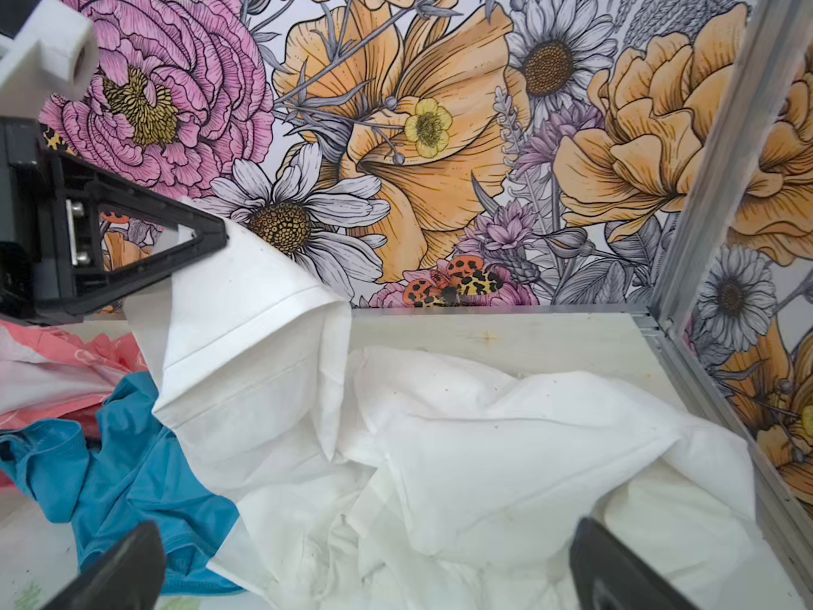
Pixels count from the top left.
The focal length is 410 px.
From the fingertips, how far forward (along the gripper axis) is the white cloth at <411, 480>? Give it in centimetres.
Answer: 17.0
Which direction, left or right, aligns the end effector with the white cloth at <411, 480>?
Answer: right
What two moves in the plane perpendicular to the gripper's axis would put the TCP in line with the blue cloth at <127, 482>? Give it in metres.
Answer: left by 0.223, down by 0.226
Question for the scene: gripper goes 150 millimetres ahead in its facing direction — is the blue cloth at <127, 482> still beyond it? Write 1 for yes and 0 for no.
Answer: 1
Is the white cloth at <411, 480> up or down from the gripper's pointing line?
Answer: down
